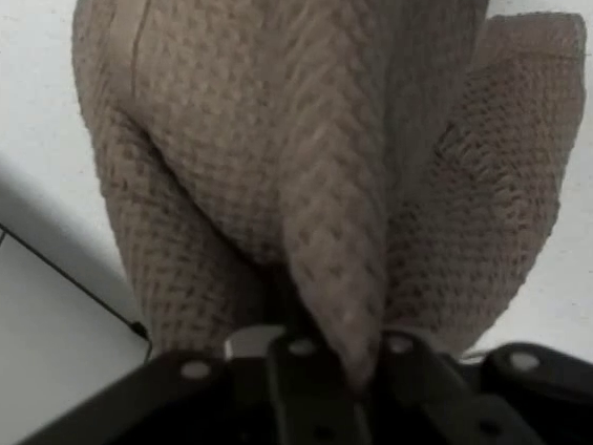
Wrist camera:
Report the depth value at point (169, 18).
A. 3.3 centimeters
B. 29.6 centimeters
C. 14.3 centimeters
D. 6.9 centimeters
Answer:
C
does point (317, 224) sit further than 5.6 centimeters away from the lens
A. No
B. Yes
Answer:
B
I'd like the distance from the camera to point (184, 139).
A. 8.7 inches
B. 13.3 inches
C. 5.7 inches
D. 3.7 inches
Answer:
C
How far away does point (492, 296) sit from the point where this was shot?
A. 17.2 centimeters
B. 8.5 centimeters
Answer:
A
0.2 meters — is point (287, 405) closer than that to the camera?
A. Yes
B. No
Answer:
A
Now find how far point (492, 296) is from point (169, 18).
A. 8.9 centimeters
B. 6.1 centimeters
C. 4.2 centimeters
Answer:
A
